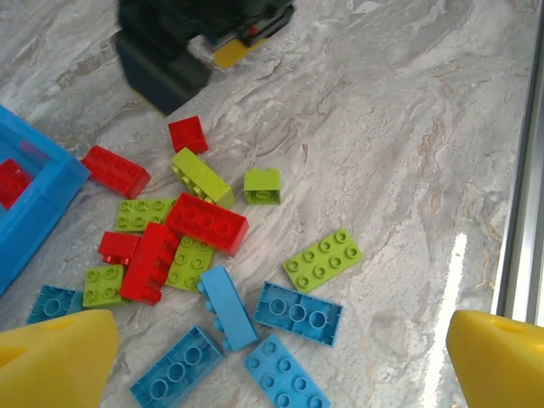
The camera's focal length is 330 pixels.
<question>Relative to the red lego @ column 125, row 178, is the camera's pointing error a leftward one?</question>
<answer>No</answer>
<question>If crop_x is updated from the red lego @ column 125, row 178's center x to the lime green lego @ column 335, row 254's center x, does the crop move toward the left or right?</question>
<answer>Right</answer>
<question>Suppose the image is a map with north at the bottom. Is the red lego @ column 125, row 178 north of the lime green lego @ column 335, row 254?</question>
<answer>No</answer>
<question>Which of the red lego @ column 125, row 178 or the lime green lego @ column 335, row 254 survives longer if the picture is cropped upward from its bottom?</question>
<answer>The red lego</answer>
